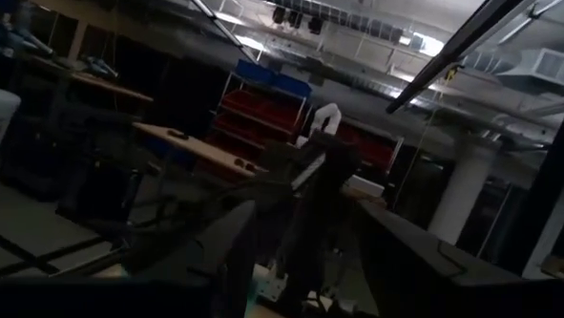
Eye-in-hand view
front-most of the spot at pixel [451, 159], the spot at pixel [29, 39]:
The spot at pixel [29, 39].
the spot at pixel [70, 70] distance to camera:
3.03 metres.
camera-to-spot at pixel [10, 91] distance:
2.93 metres.
